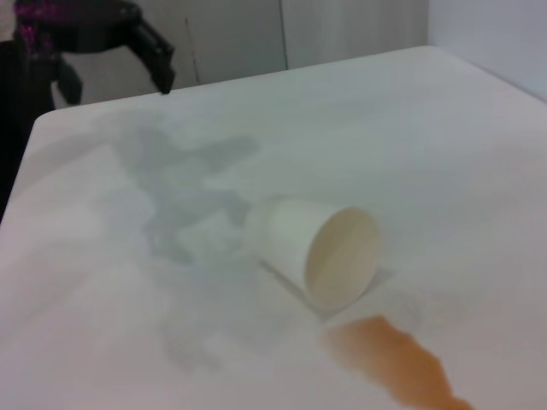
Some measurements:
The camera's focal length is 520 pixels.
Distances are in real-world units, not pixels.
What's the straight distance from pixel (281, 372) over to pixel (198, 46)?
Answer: 163.5 cm
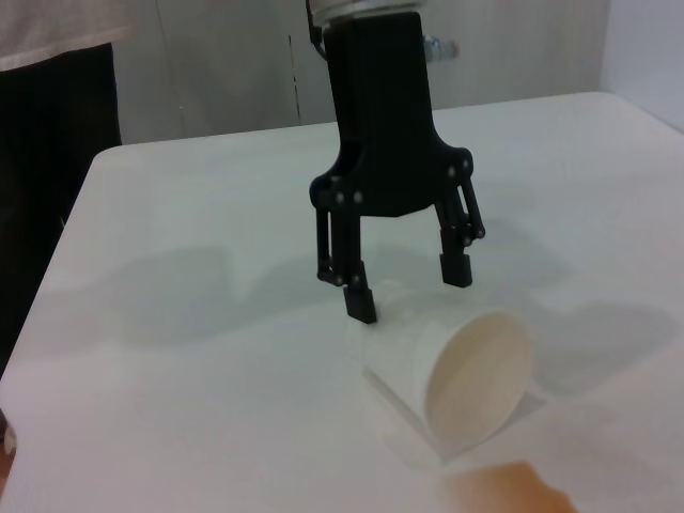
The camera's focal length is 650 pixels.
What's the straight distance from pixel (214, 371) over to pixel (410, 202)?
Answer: 17.4 cm
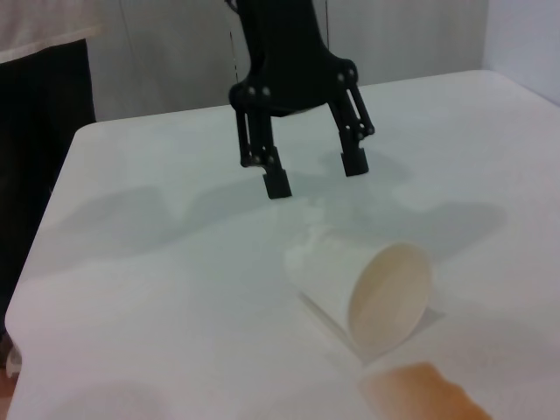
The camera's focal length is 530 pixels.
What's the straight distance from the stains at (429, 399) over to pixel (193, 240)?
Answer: 24.3 cm
